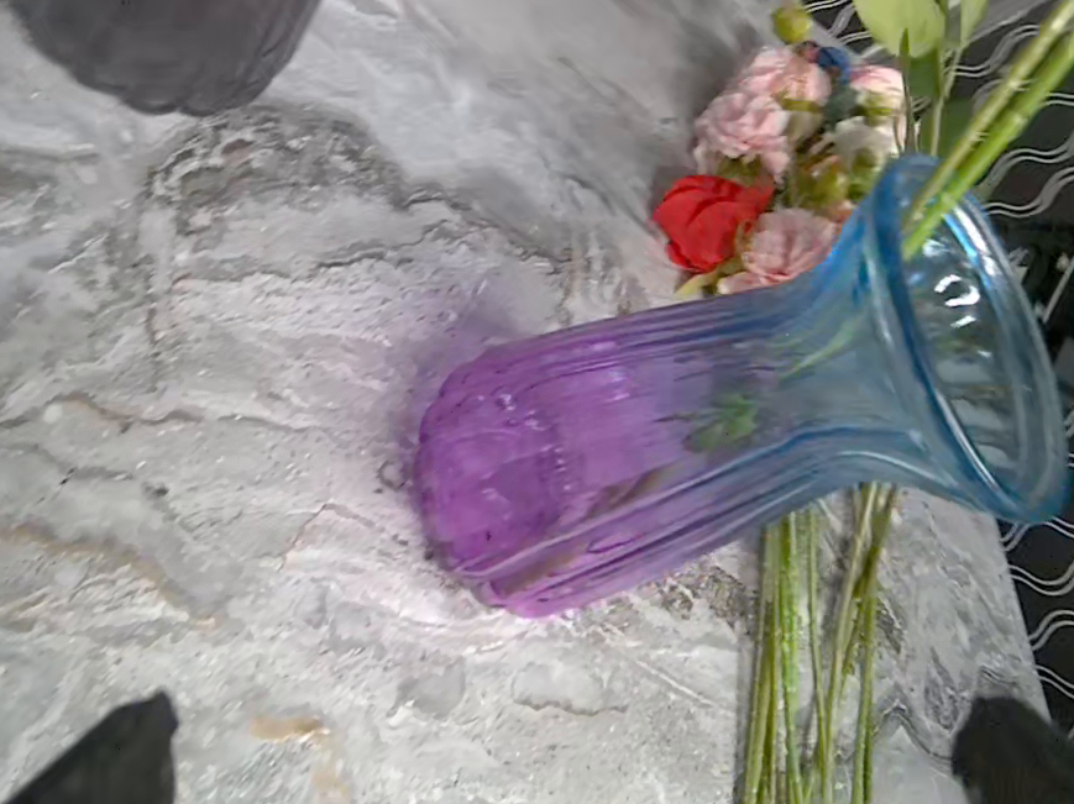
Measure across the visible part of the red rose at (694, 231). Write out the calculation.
Physical size ≈ 5.9 cm
Edge pixels: (672, 262), (730, 181)
Size in pixels = sqrt((730 - 672)^2 + (262 - 181)^2) = 100 px
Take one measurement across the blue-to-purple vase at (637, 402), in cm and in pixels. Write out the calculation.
Physical size ≈ 22.0 cm
Edge pixels: (419, 443), (1036, 328)
Size in pixels = sqrt((1036 - 419)^2 + (443 - 328)^2) = 628 px
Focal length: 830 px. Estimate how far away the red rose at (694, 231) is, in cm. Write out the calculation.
Depth = focal length * physical size / size in pixels = 830 * 5.9 / 100 = 49.0 cm
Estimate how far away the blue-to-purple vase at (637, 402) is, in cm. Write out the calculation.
Depth = focal length * physical size / size in pixels = 830 * 22.0 / 628 = 29.1 cm
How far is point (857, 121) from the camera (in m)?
0.661
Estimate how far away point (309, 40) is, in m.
0.380
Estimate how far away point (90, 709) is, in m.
0.242
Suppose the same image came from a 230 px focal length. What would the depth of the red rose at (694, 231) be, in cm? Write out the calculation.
Depth = focal length * physical size / size in pixels = 230 * 5.9 / 100 = 13.6 cm
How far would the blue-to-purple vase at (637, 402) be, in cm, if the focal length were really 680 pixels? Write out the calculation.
Depth = focal length * physical size / size in pixels = 680 * 22.0 / 628 = 23.8 cm
